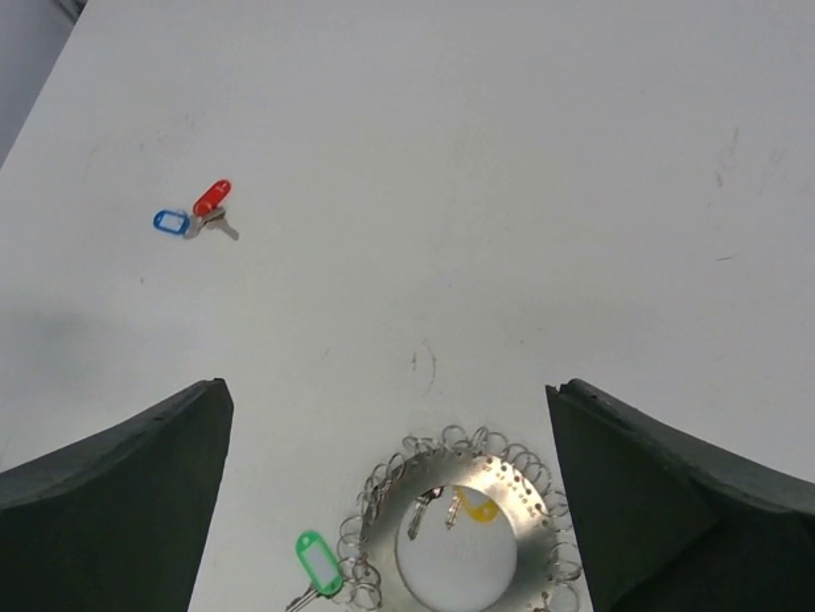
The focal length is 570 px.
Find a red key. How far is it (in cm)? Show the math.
Position in the image: (215, 194)
Edge pixels: (195, 215), (229, 181)
Apparent span = sqrt((229 - 195)^2 + (215 - 181)^2) = 48 px
Physical span ≈ 4.9 cm
Distance = focal length * physical span / apparent span = 570 * 4.9 / 48 = 58.2 cm
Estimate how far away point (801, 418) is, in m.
0.366
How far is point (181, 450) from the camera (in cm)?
11.4
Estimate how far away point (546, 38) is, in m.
0.537
